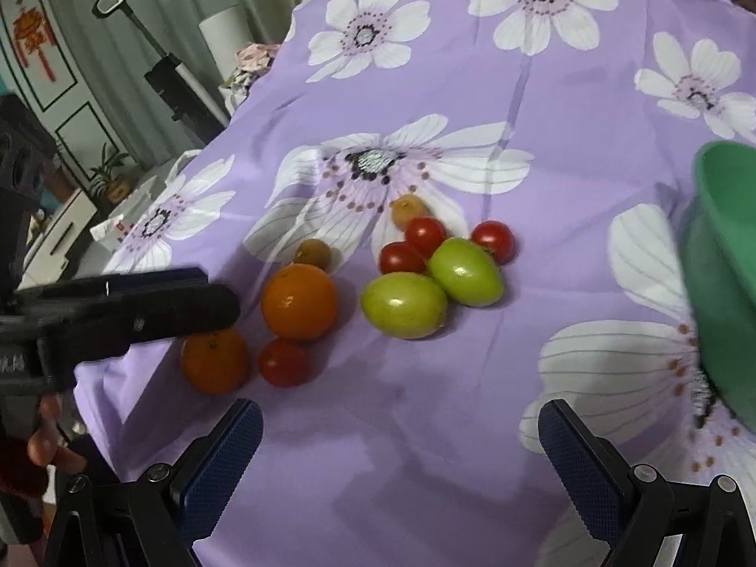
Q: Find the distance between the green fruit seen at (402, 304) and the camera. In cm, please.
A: about 17 centimeters
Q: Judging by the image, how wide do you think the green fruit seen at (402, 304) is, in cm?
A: about 5 centimeters
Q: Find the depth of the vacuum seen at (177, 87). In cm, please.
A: about 91 centimeters
